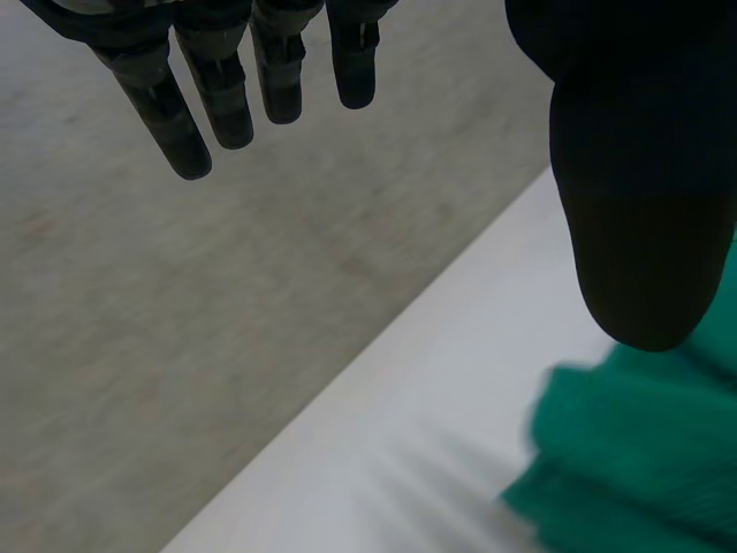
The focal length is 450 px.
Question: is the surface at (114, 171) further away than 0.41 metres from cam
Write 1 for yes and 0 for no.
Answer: 1

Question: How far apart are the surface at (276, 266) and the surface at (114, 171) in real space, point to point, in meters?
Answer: 0.242 metres

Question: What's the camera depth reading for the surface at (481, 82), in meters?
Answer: 0.784 metres

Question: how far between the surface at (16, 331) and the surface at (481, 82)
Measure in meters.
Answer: 0.782 metres

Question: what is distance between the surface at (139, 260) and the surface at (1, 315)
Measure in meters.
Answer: 0.163 metres

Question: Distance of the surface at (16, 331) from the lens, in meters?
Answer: 0.540 metres

